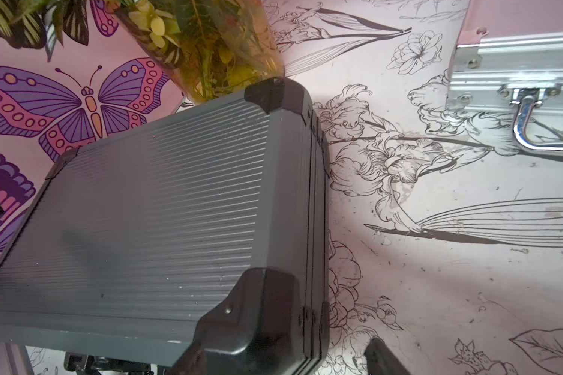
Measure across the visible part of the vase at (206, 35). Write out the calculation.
Actual span ≈ 14.8 cm
Edges: (149, 55), (266, 16)
Span in the image = √((266 − 149)² + (55 − 16)²) = 123 px
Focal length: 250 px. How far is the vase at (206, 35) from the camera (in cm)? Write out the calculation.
Distance from the camera = focal length × actual span / span in the image = 250 × 14.8 / 123 = 30.1 cm
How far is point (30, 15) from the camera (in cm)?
22.2
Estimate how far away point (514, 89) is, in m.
0.200
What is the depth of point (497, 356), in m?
0.160
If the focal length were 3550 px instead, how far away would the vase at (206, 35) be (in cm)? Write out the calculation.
Distance from the camera = focal length × actual span / span in the image = 3550 × 14.8 / 123 = 427.2 cm
